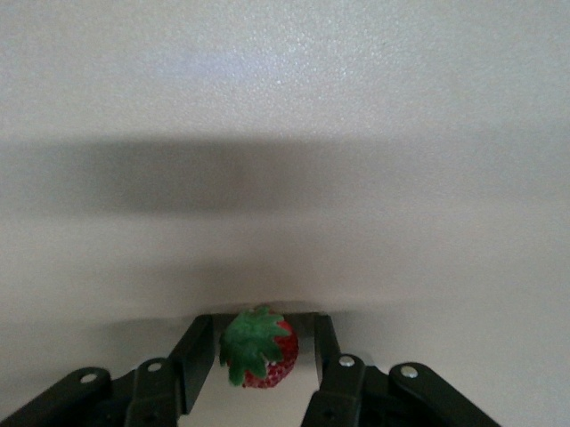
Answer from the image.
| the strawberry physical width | 3.2 centimetres |
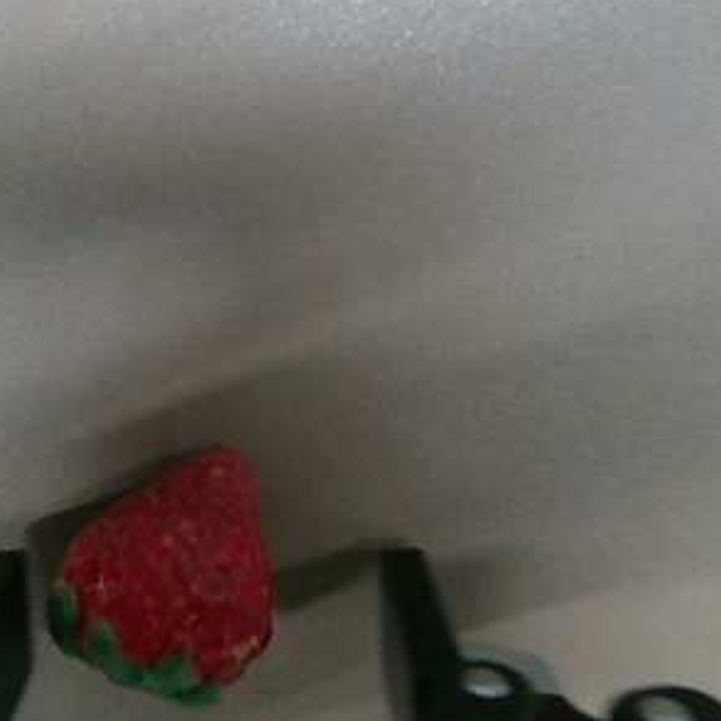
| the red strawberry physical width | 3.0 centimetres |
